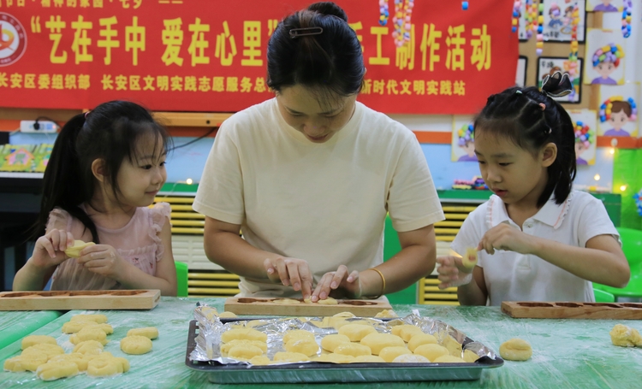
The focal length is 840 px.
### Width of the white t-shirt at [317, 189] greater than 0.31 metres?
yep

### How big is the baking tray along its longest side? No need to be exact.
0.4 metres.

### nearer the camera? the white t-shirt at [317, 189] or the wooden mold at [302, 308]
Going with the wooden mold.

